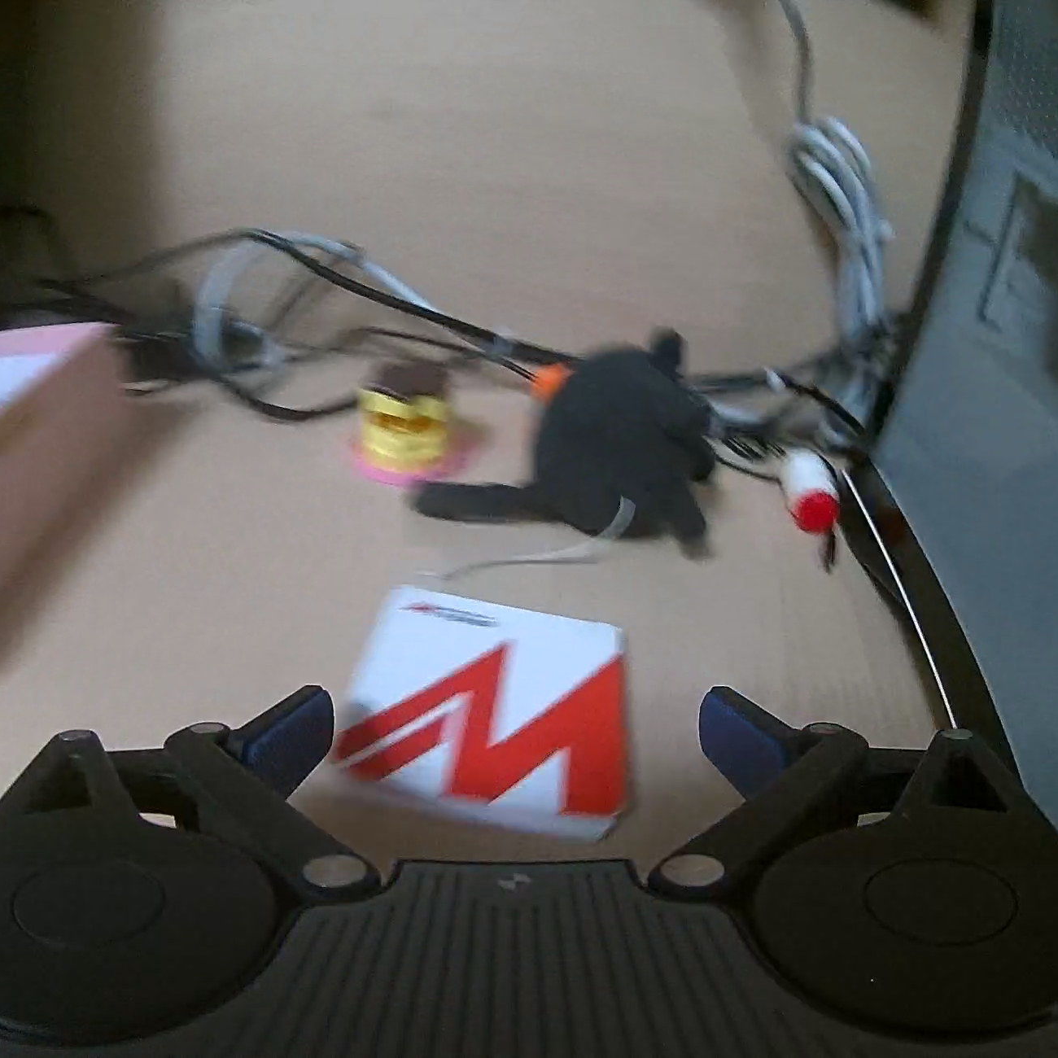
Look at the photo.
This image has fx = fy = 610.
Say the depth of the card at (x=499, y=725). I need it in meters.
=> ~0.168 meters
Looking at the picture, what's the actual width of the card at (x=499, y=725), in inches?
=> ~3.3 inches
